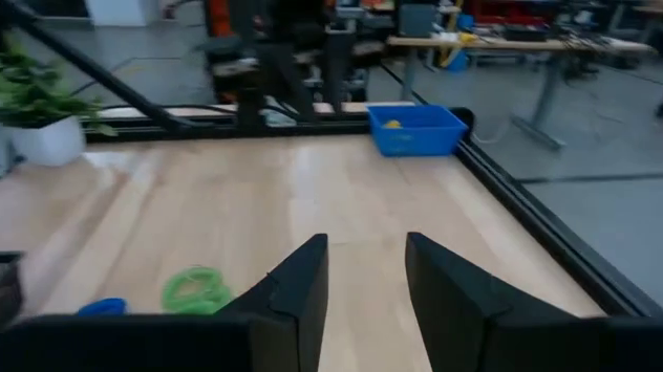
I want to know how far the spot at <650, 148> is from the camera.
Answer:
~261 cm
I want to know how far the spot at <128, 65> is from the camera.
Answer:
~349 cm
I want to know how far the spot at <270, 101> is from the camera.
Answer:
~66 cm
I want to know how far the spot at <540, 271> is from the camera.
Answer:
~37 cm
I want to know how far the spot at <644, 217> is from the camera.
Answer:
~189 cm
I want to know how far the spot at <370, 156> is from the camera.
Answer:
~59 cm
